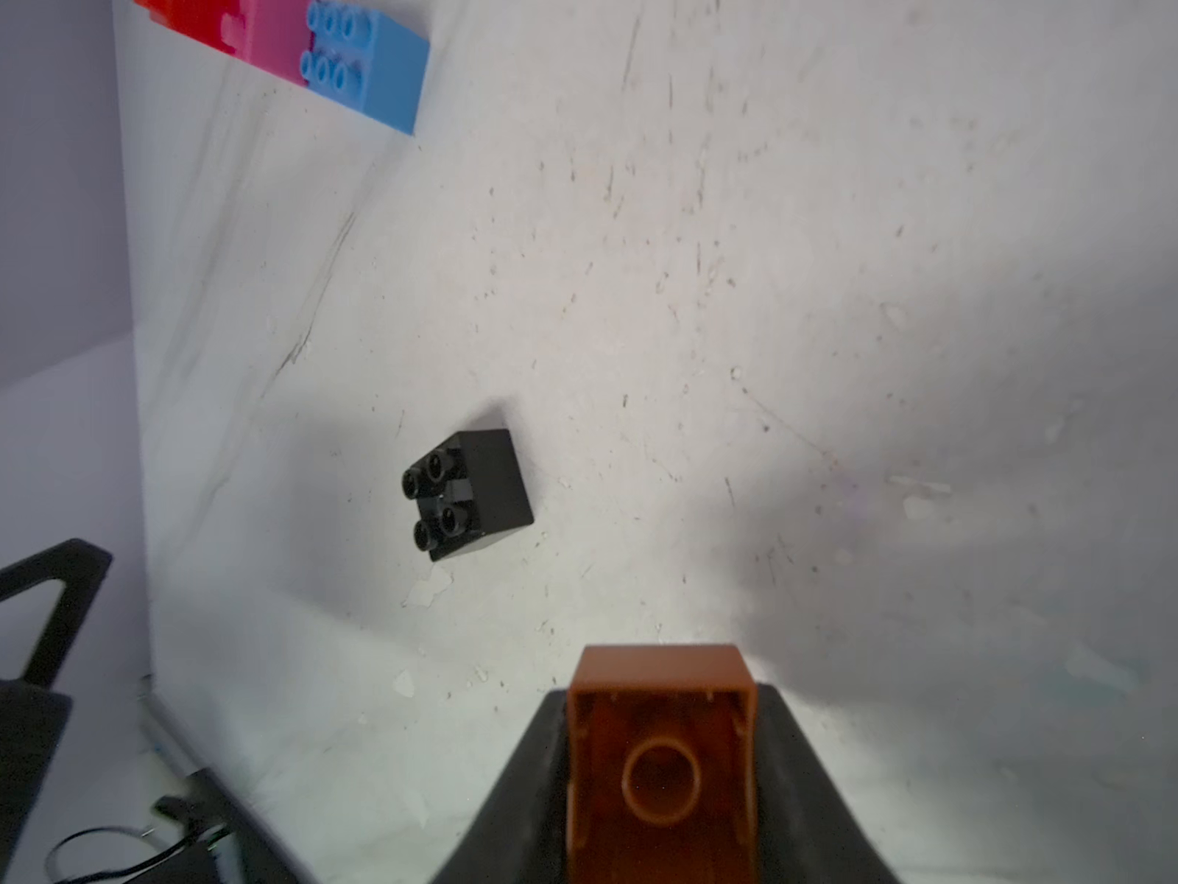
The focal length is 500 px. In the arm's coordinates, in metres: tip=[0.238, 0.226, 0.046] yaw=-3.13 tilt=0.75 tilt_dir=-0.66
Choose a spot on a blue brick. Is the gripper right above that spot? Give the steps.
Blue brick: pixel (365, 62)
Going straight down, the gripper lands at: (660, 715)
Error right in the image ≈ -0.135 m
Error up in the image ≈ 0.170 m
Image right, in the arm's axes = (cos(yaw), sin(yaw)) = (cos(-3.13), sin(-3.13)) = (-1.000, -0.012)
Image up, in the arm's axes = (-sin(yaw), cos(yaw)) = (0.012, -1.000)
Move = error right × image right + error up × image up = -0.135 × (-1.000, -0.012) + 0.170 × (0.012, -1.000) = (0.137, -0.168) m
Target = tip + move = (0.238, 0.226) + (0.137, -0.168) = (0.375, 0.058) m
Length of the move = √(0.137² + (-0.168)²) = 0.217 m
Lined up (within 0.02 m)? 0.217 ≥ 0.02, so no
